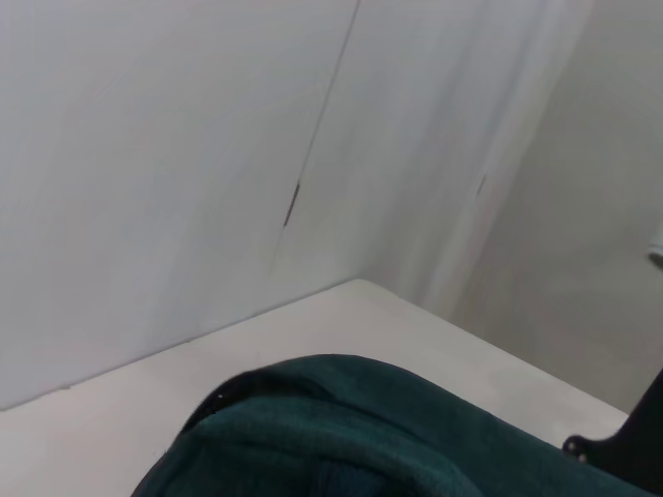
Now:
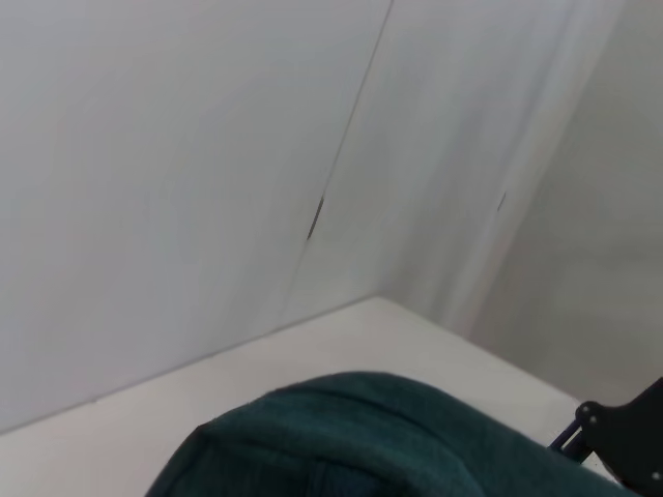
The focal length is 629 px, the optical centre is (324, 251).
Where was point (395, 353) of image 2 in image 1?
[375, 335]
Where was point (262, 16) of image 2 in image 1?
out of view
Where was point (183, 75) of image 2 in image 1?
[150, 52]
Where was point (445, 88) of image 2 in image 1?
[423, 67]
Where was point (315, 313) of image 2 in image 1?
[294, 296]
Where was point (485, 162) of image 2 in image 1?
[464, 142]
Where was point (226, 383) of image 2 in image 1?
[203, 368]
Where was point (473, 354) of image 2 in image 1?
[453, 335]
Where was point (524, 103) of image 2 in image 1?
[503, 83]
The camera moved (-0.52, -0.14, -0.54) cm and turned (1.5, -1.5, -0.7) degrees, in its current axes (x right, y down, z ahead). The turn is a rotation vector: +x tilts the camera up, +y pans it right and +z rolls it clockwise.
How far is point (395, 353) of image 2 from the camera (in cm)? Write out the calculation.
Match in image 1: (375, 335)
Lens distortion: small
Corrected for the turn = (375, 335) rotated by (-1.5, 1.5, 0.7) degrees = (391, 353)
Disparity in x = 391 - 395 = -4 px, too small to triangulate
Depth ≈ 71.1 cm
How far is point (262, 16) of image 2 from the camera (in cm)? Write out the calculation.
Match in image 1: out of view, so can't triangulate
Depth ≈ 40.3 cm
